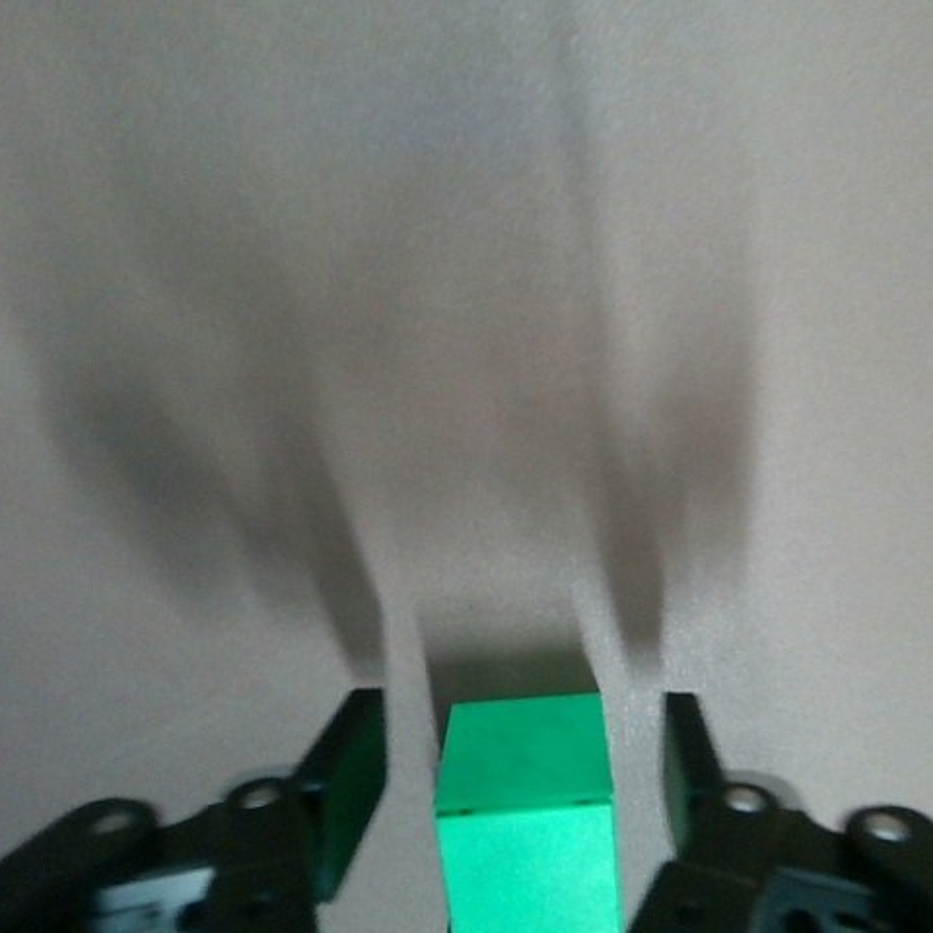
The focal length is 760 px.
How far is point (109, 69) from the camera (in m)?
0.13
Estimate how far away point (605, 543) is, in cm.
15.9
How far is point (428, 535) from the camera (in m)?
0.16
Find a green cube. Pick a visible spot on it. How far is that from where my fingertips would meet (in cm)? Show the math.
Where the fingertips would meet: at (524, 759), depth ≈ 16.4 cm
Green cube: at (523, 819), depth ≈ 13.4 cm
Forward = object depth − fingertip depth = 13.4 − 16.4 = -3.0 cm
Right of the fingertips ≈ 0.2 cm
Down from the fingertips ≈ -0.1 cm
Total distance = √(forward² + right² + down²) = √((-3.0)² + 0.2² + (-0.1)²) = 3.0 cm
